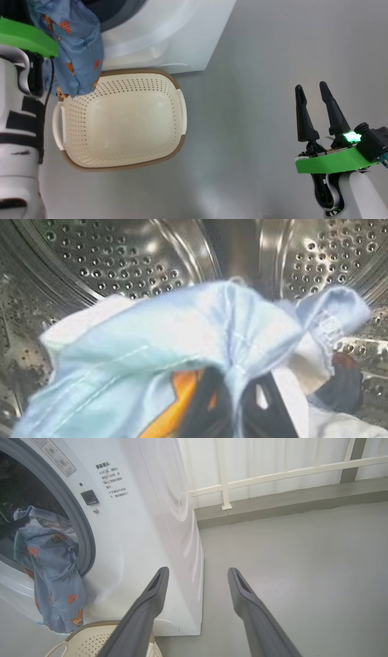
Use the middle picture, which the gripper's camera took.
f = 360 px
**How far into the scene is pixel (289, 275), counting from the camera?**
Roughly 431 mm.

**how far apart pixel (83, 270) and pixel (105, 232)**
Roughly 57 mm.

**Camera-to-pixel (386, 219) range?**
Roughly 389 mm.

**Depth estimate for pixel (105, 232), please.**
Roughly 423 mm.

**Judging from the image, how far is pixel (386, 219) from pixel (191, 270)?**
Roughly 241 mm.

